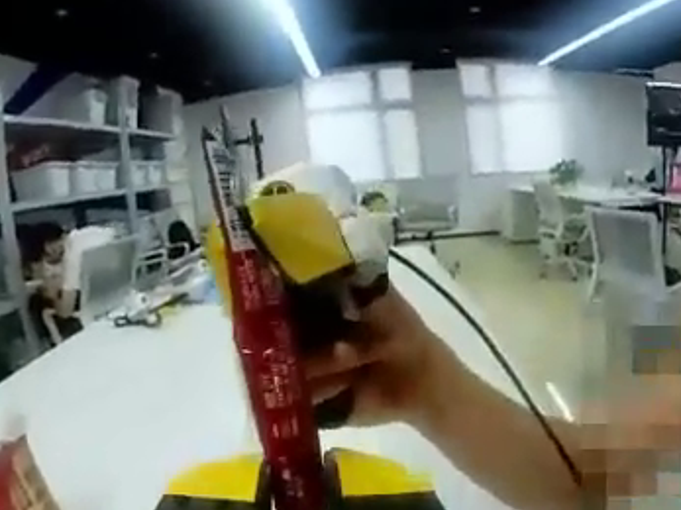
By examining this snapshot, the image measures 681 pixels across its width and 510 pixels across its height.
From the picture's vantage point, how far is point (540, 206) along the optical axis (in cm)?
385.9

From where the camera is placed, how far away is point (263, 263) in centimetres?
11.7

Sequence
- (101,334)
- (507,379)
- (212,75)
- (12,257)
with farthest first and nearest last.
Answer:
(212,75) → (12,257) → (101,334) → (507,379)

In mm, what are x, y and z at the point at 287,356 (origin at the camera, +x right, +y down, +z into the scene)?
(-15, 28, 112)

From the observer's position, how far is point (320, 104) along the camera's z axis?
197.02 inches

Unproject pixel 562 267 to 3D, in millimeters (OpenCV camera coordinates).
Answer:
(2117, 112, 3546)

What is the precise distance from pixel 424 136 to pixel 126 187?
11.427 feet

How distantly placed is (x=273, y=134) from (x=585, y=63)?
4365mm

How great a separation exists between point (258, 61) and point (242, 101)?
84.9cm

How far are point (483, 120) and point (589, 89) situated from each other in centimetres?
168.1

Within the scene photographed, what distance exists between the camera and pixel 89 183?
8.687 ft

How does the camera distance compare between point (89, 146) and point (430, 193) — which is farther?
point (430, 193)

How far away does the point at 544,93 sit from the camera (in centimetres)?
463.1

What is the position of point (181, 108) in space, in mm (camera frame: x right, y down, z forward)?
(-1893, -1778, 4522)

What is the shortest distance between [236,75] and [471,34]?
110.94 inches

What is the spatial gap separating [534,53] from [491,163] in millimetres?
1581

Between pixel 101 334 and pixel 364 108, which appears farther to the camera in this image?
pixel 364 108

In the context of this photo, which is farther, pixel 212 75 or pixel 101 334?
pixel 212 75

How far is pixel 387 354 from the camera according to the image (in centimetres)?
24.4

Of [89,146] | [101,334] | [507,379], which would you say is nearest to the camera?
[507,379]

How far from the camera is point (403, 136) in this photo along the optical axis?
496.2 cm

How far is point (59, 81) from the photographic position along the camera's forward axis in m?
2.918

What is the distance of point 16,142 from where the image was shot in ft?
7.454
